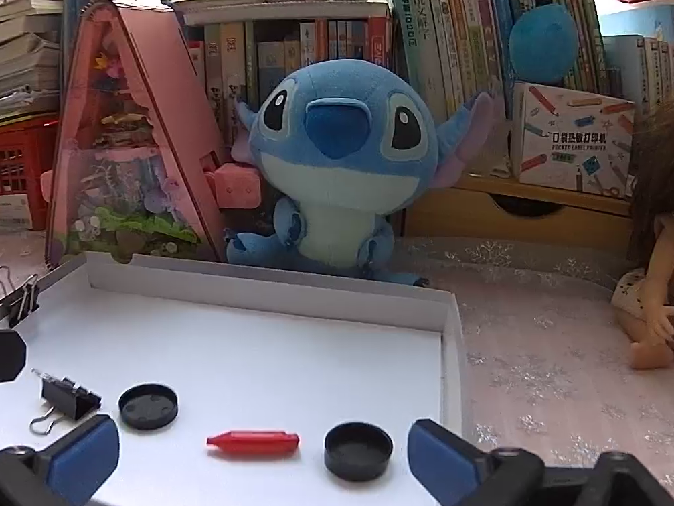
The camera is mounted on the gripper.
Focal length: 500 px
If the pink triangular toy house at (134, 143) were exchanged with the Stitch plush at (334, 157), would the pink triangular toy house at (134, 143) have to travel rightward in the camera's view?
yes
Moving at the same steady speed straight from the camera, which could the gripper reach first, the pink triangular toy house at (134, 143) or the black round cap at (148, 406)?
the black round cap
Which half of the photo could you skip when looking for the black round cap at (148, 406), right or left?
right
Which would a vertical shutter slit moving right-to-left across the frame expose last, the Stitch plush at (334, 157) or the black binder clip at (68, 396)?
the black binder clip
